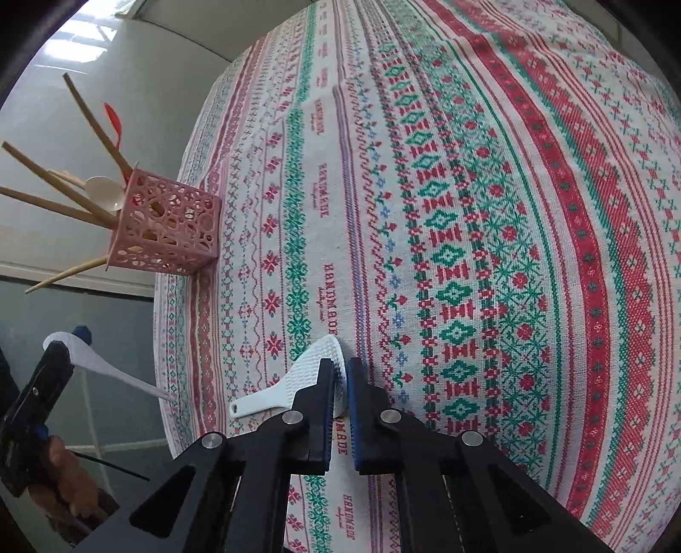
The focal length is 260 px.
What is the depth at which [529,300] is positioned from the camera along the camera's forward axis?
0.092 m

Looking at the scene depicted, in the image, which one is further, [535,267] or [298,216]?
[298,216]

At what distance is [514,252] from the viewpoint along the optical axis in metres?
0.097

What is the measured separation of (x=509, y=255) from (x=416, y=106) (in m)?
0.108

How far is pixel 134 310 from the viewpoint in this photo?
14.33 inches

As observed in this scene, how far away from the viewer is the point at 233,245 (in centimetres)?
21.2

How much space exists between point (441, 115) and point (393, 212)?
0.070 meters

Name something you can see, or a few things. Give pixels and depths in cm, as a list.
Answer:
- patterned tablecloth (468,212): 11.0 cm

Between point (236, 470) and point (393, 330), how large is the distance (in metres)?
0.093

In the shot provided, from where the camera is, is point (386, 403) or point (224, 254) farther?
point (224, 254)

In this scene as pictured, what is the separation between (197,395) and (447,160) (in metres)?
0.291

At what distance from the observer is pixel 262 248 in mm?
187

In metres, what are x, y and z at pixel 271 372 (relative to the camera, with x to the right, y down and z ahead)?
(-0.049, 0.051, 0.172)

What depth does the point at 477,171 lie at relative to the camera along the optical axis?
0.107m

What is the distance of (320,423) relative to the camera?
81mm

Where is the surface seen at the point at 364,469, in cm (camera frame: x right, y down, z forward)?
(0.7, 5.1, 6.6)

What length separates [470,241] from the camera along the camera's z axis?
0.359ft

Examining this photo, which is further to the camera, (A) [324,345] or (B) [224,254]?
(B) [224,254]
